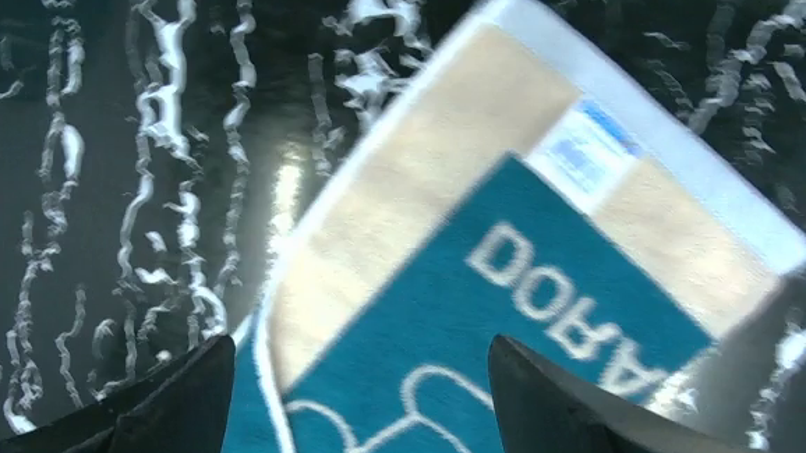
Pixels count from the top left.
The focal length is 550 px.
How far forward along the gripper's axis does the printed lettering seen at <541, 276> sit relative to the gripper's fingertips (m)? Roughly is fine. That'd be 0.08m.
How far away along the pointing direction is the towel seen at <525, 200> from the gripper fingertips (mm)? About 101mm along the axis.
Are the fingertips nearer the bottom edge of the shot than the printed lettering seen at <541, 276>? Yes.
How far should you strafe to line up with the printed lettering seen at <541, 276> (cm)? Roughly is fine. Approximately 8cm to the right.
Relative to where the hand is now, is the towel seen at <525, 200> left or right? Looks like right.
